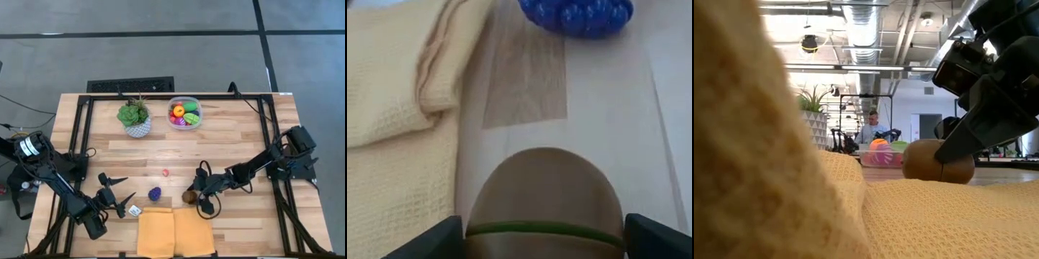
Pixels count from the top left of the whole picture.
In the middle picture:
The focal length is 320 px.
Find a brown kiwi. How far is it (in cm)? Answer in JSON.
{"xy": [541, 242], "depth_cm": 8.0}
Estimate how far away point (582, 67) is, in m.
0.17
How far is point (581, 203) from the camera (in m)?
0.09
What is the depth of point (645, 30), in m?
0.18
